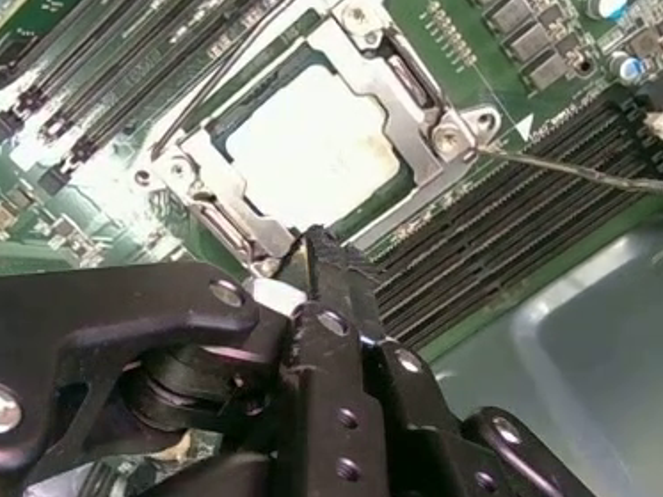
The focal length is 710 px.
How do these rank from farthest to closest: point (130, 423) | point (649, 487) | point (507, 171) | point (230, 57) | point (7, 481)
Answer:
point (507, 171) → point (230, 57) → point (649, 487) → point (130, 423) → point (7, 481)

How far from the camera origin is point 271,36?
21.0 cm

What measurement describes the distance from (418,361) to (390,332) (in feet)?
0.405

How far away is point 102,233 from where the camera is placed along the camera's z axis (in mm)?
232

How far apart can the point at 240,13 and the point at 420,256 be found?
96mm

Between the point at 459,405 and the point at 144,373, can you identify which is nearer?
the point at 144,373

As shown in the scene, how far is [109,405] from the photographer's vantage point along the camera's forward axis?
0.102 metres

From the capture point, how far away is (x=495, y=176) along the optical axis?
0.234m

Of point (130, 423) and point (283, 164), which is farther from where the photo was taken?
point (283, 164)

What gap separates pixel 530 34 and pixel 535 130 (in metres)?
0.031

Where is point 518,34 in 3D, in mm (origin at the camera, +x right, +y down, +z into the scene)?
(54, -62, 216)

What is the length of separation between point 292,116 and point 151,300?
0.412 ft

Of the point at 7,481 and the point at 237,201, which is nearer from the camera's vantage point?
the point at 7,481

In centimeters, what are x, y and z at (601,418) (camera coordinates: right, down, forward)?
(7.6, 4.8, 20.0)

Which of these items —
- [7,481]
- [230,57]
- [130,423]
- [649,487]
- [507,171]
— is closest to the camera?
[7,481]

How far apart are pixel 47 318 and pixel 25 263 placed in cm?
16.7

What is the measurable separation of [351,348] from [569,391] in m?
0.122

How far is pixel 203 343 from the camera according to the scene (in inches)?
4.07

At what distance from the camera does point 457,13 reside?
21.4 centimetres

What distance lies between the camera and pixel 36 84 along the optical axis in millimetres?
207

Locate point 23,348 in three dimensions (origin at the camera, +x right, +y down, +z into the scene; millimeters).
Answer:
(-34, 11, 76)

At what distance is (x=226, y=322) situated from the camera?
0.105 m

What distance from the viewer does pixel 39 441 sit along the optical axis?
0.218ft
